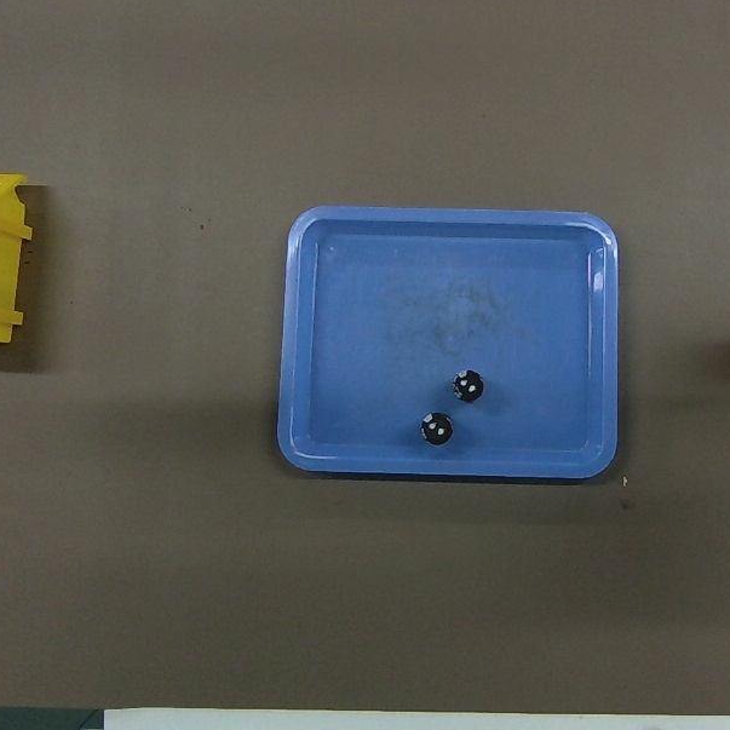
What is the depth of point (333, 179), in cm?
87.7
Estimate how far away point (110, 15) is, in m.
0.887
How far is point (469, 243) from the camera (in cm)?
86.3
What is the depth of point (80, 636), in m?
0.812
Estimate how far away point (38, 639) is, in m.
0.813
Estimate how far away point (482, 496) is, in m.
0.839
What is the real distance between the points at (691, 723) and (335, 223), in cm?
60.7
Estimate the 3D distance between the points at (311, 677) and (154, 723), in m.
0.159
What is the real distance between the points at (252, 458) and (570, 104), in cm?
49.5
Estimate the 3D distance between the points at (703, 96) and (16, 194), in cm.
71.6
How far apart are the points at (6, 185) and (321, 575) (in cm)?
49.9
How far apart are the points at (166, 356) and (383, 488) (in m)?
0.259
